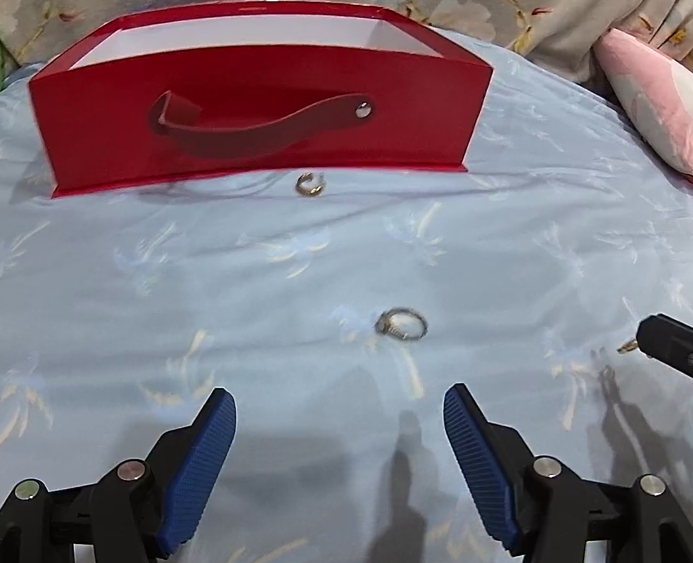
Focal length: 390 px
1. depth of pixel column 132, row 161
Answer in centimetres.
around 22.9 centimetres
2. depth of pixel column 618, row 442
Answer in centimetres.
around 14.8 centimetres
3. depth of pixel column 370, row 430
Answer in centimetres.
around 14.6 centimetres
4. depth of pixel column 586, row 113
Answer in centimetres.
around 52.2 centimetres
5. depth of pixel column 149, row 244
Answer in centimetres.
around 20.1 centimetres
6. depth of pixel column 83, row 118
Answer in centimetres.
around 19.2 centimetres
